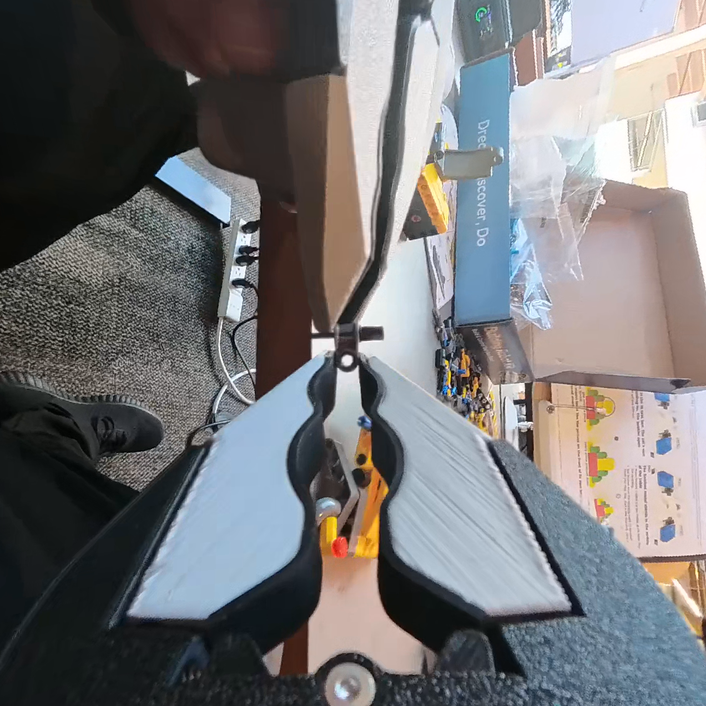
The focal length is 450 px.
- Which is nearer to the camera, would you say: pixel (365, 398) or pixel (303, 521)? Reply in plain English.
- Weighing pixel (365, 398) against pixel (303, 521) for camera distance, the nearer is pixel (303, 521).
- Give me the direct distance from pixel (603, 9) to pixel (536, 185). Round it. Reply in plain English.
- Pixel (536, 185) lies at a distance from pixel (603, 9) of about 354 centimetres.
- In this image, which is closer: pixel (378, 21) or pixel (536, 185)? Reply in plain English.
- From the camera's viewpoint, the closer of pixel (378, 21) and pixel (536, 185) is pixel (378, 21).
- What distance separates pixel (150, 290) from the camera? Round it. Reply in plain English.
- Pixel (150, 290) sits 96 centimetres from the camera.
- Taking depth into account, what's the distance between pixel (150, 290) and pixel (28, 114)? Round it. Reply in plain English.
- As the crow flies, pixel (150, 290) to pixel (28, 114) is 74 centimetres.
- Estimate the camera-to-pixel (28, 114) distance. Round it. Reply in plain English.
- In camera coordinates, pixel (28, 114) has a depth of 26 centimetres.
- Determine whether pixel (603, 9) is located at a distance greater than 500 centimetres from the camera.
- No
